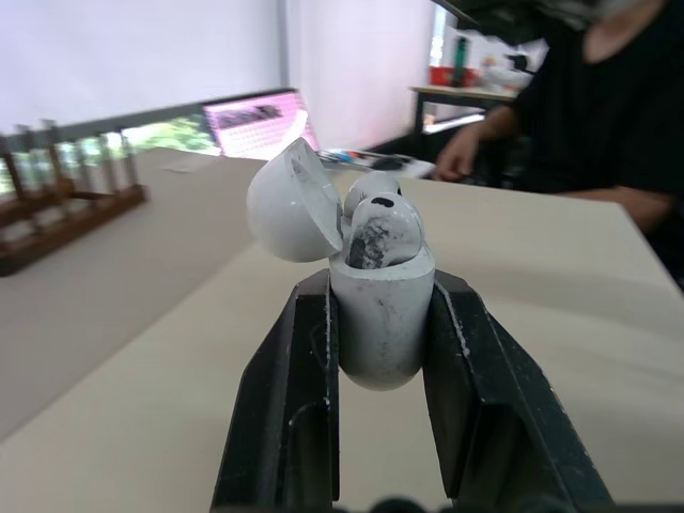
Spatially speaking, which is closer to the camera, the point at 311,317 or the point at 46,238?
the point at 311,317

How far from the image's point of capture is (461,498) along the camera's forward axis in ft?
0.23

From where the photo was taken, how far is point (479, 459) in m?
0.06

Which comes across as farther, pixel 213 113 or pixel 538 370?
pixel 213 113

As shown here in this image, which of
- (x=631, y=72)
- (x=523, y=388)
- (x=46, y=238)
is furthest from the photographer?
(x=631, y=72)

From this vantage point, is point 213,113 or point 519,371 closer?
point 519,371

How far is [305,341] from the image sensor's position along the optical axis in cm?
6.8

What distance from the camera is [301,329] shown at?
2.76 inches

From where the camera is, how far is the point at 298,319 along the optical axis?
0.07m

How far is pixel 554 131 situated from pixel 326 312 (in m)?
0.97

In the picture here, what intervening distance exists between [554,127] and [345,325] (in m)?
0.97

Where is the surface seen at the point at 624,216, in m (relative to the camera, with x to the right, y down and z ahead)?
(0.400, -0.057, 0.595)

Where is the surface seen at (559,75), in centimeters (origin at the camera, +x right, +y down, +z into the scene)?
(46.0, -38.7, 89.2)

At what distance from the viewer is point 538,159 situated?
0.92 metres

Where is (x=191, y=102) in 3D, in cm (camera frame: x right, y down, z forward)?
(-35.0, -35.5, 96.3)

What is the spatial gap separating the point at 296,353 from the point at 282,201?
2.5 cm

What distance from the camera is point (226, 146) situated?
960 mm

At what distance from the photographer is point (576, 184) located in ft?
2.90

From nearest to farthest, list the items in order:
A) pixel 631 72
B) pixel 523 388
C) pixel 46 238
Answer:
pixel 523 388
pixel 46 238
pixel 631 72

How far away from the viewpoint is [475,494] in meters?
0.07

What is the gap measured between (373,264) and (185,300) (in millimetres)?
282

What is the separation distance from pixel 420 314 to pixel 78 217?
44.6 cm

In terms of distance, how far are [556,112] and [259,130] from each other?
672mm
